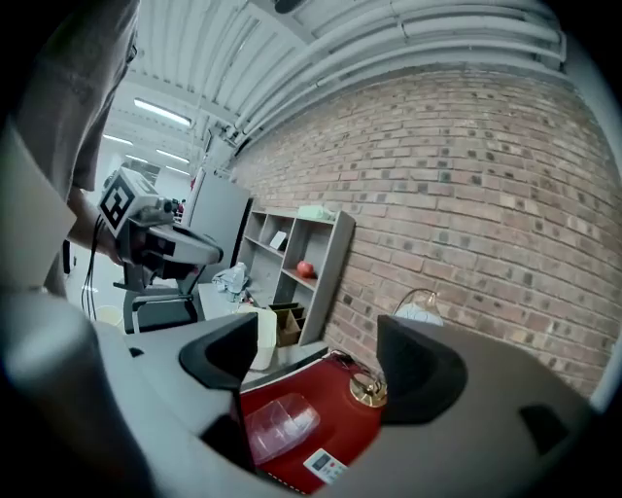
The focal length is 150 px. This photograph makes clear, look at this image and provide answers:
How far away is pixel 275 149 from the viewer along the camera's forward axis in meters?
1.464

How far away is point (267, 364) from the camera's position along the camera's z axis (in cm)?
38.3

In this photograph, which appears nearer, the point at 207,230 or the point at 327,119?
the point at 327,119

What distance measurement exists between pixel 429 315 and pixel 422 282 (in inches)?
8.39

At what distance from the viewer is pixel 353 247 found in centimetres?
65.2

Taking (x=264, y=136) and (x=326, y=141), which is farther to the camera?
(x=264, y=136)

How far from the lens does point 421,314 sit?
0.273 m

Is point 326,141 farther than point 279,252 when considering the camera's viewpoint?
Yes

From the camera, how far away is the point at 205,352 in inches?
1.59

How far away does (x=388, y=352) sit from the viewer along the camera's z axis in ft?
0.210

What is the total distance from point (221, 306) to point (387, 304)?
78.7cm

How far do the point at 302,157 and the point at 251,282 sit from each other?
3.478 ft

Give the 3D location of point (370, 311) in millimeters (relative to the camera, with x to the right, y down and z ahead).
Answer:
(222, 272, 545)

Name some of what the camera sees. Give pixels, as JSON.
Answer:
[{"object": "clear plastic box", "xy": [280, 427]}]

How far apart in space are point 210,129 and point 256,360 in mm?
3807

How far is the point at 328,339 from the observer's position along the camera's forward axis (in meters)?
0.638

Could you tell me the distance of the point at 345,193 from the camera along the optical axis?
0.730m

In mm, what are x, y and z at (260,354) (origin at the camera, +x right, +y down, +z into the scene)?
(-163, 325, 359)
